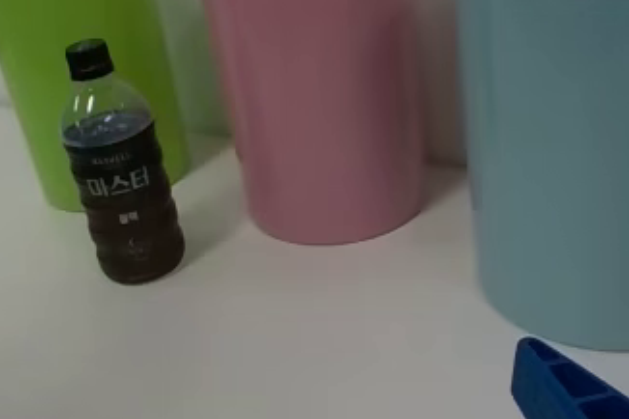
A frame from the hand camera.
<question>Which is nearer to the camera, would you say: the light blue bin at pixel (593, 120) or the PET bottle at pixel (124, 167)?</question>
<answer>The light blue bin</answer>
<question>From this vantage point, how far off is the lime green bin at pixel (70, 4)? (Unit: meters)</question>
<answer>0.615 metres</answer>
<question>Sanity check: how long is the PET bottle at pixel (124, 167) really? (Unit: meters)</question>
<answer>0.187 metres</answer>
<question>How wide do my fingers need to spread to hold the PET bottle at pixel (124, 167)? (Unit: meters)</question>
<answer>0.065 metres</answer>
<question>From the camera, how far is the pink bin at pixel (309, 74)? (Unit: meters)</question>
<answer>0.516 metres</answer>
